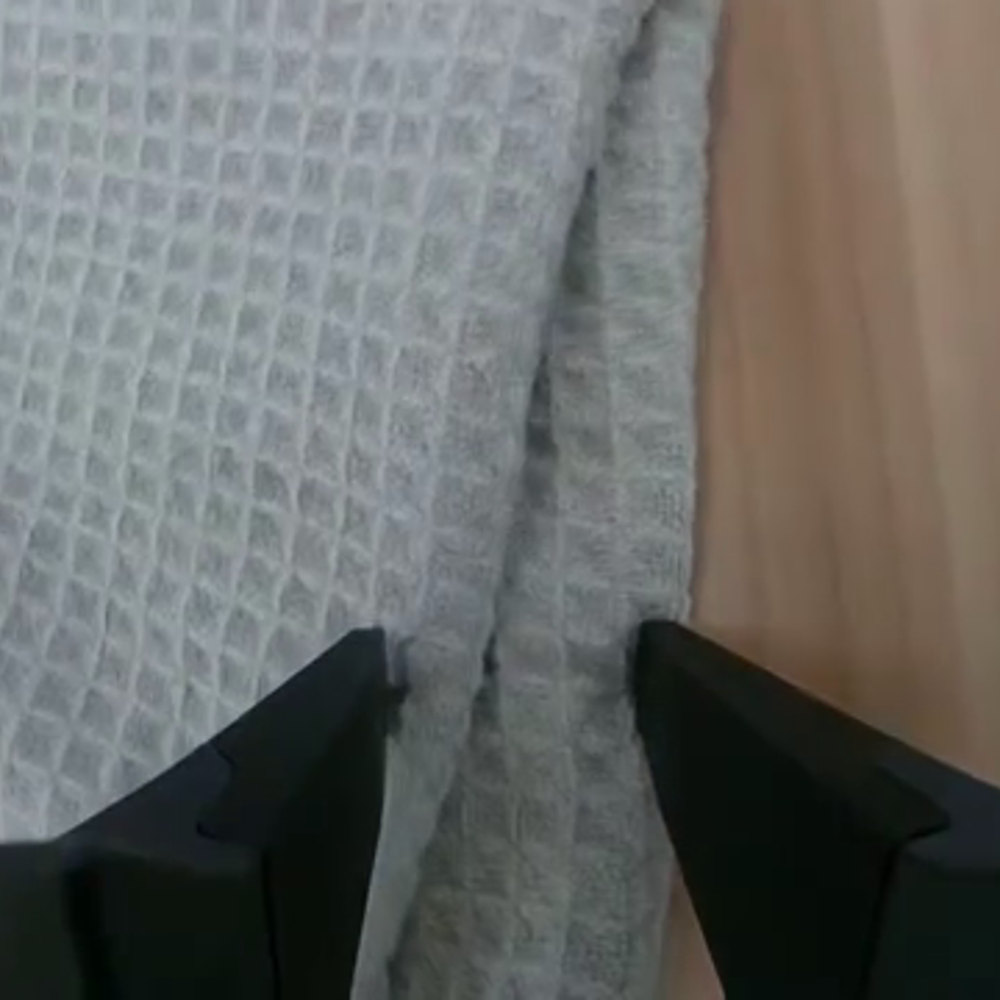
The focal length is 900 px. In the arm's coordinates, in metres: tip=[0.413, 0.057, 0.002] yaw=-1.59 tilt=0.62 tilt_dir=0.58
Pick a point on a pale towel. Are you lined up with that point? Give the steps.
Pale towel: pixel (562, 601)
Going straight down, the gripper lands at: (519, 665)
Error right in the image ≈ 0.006 m
Error up in the image ≈ 0.008 m
Image right, in the arm's axes = (cos(yaw), sin(yaw)) = (cos(-1.59), sin(-1.59)) = (-0.019, -1.000)
Image up, in the arm's axes = (-sin(yaw), cos(yaw)) = (1.000, -0.019)
Move = error right · image right + error up · image up = 0.006 · (-0.019, -1.000) + 0.008 · (1.000, -0.019) = (0.008, -0.006) m
Goal = tip + move = (0.413, 0.057) + (0.008, -0.006) = (0.421, 0.051) m
Length of the move = √(0.008² + (-0.006)²) = 0.010 m
Lined up (within 0.02 m)? 0.010 < 0.02, so yes
